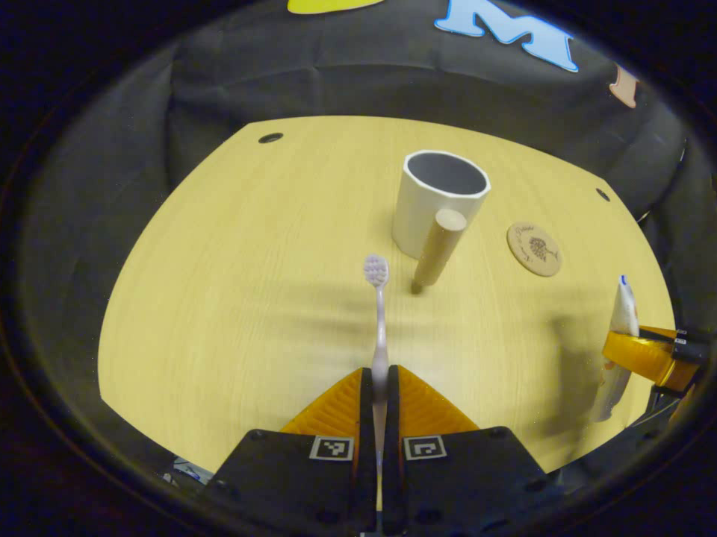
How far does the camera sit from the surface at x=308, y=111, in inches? The depth is 20.1 in.
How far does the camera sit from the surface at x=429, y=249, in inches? The depth is 7.0 in.
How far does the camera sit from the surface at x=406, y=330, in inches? The depth is 8.3 in.
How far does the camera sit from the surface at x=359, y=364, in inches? The depth is 7.5 in.
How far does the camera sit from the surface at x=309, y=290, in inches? The depth is 9.2 in.
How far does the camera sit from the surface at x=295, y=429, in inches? The depth is 2.7 in.
